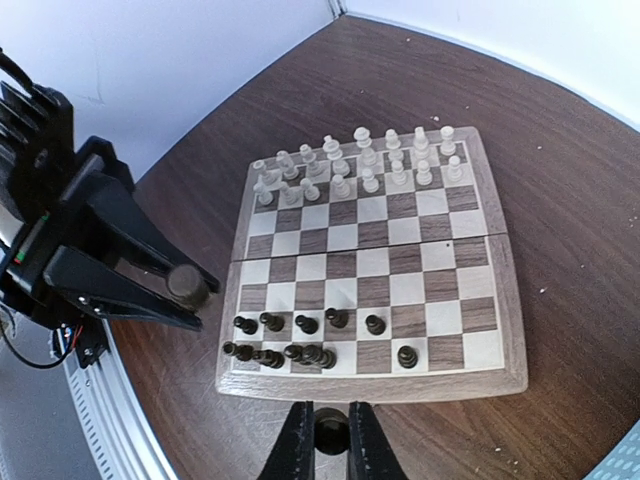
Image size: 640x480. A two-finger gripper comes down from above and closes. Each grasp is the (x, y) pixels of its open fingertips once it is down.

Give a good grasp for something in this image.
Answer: [[374, 360], [441, 352]]

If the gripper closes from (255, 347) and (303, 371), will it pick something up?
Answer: No

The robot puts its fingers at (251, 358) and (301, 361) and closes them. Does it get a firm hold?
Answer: No

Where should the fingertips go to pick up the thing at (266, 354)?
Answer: [[272, 342], [276, 377]]

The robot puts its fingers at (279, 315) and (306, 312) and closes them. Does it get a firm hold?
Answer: No

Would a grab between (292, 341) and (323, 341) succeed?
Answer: No

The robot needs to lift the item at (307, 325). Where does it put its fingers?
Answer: [[308, 340], [309, 312]]

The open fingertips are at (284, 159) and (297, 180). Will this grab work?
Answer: Yes

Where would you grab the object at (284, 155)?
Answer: [[278, 178], [302, 163]]

